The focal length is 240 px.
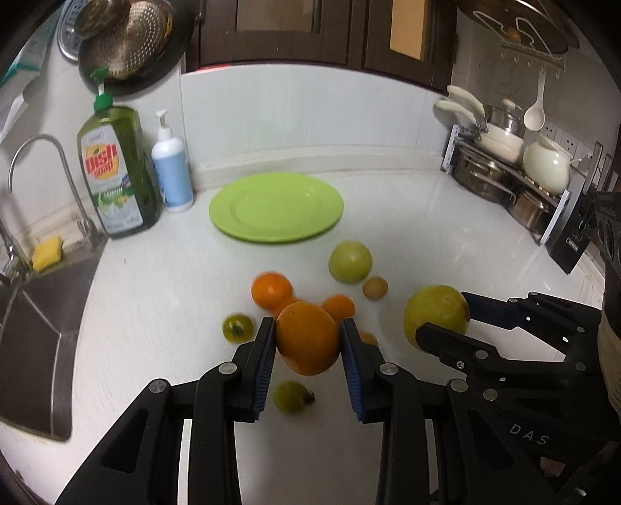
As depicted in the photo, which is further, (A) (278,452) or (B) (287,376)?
(B) (287,376)

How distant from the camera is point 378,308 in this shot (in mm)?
258

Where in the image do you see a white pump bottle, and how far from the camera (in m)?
(173,171), 0.327 m

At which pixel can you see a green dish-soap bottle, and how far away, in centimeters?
[115,171], 25.0 centimeters

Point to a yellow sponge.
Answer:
[47, 253]

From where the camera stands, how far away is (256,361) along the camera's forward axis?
0.271ft

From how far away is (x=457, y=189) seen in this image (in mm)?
554

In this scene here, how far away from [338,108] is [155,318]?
1.699ft

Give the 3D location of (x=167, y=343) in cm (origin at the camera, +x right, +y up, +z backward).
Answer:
(-14.6, -8.2, -20.8)

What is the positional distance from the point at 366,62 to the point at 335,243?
1.630 ft

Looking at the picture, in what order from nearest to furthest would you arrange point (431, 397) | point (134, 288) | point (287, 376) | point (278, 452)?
point (431, 397)
point (278, 452)
point (287, 376)
point (134, 288)

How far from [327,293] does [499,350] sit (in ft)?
0.773

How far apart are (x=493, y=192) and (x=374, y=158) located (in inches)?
14.51

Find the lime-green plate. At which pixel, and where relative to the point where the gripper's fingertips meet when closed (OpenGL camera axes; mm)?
[276, 208], offset (-52, 128, -261)

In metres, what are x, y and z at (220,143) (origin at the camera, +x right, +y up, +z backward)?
(-0.174, 0.240, -0.412)

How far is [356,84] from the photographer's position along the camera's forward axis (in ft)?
1.349

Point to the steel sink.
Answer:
(35, 330)

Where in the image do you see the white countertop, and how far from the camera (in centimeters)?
[155,280], 26.8 centimeters

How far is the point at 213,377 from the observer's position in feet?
0.233

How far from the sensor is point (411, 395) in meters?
0.063

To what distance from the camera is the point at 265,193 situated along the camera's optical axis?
0.426 meters

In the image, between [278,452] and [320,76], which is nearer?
[278,452]

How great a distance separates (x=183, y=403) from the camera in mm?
62
